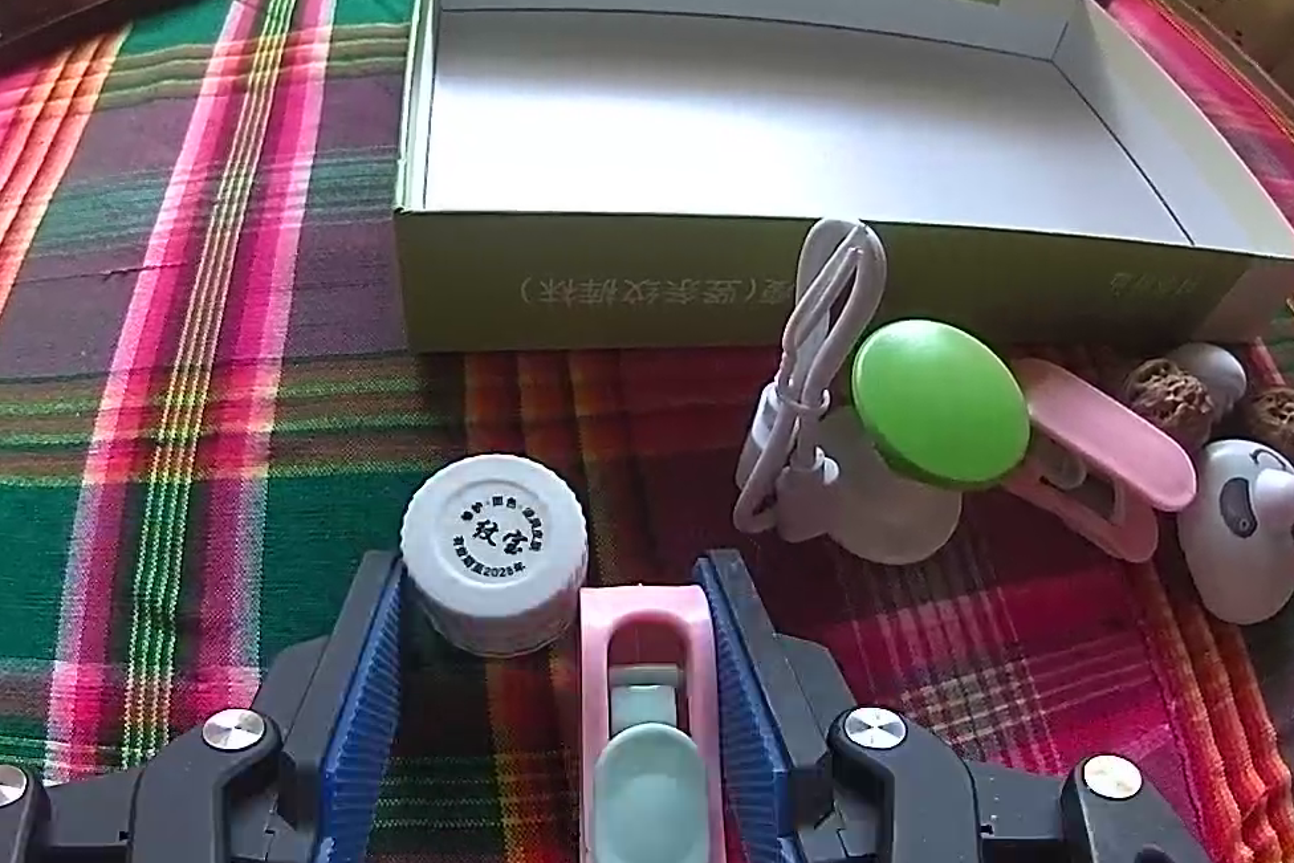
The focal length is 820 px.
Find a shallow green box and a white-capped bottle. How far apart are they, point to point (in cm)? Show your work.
Shallow green box: at (671, 275), depth ~ 14.4 cm
White-capped bottle: at (497, 552), depth ~ 11.2 cm
Difference in the image plane ~ 5.1 cm
Depth difference = 14.4 - 11.2 = 3.2 cm
Straight-line distance = sqrt(difference in the image plane**2 + depth difference**2) = sqrt(5.1**2 + 3.2**2) = 6.0 cm
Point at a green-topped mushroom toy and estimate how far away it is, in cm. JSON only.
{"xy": [941, 402], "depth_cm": 12.2}
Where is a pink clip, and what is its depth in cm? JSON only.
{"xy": [652, 757], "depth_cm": 9.0}
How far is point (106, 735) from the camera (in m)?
0.109
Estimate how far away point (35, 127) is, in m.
0.209
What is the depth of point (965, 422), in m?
0.119
